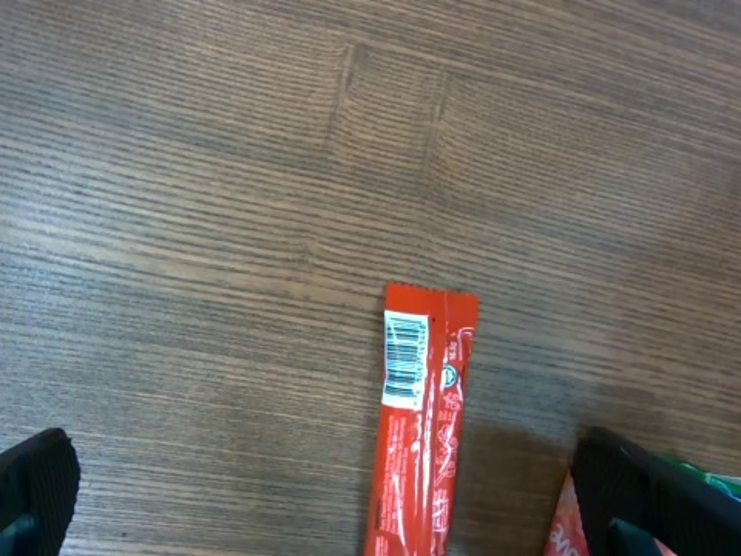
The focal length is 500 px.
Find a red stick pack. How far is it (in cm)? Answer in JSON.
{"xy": [431, 317], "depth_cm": 17.7}
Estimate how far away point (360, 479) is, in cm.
17.8
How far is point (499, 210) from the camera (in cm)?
18.7
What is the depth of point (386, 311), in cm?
17.6
